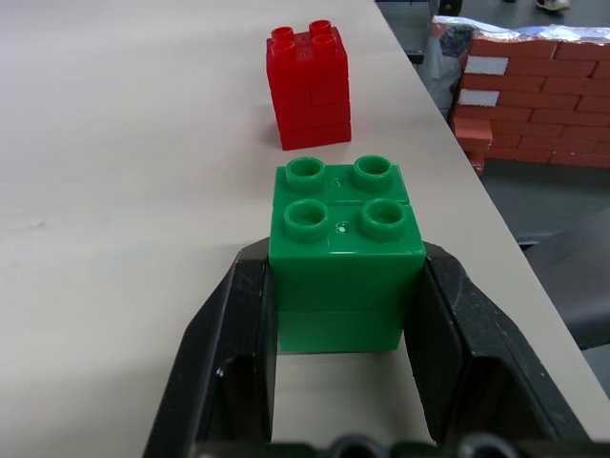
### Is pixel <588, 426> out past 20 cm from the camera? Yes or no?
No.

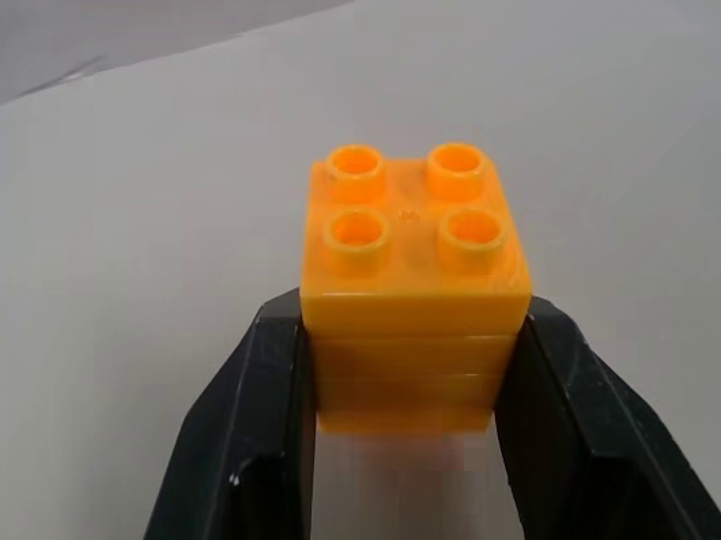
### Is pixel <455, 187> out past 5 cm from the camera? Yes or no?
Yes.

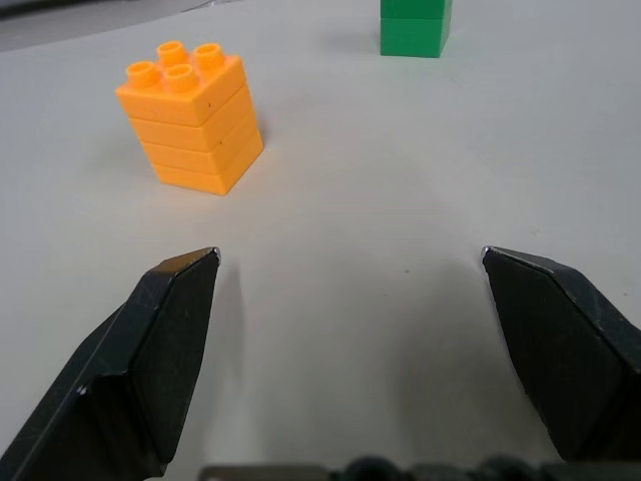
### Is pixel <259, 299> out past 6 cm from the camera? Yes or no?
Yes.

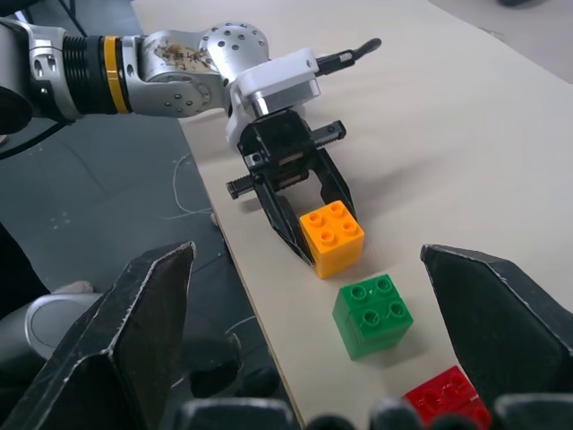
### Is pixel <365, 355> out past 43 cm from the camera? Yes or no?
No.

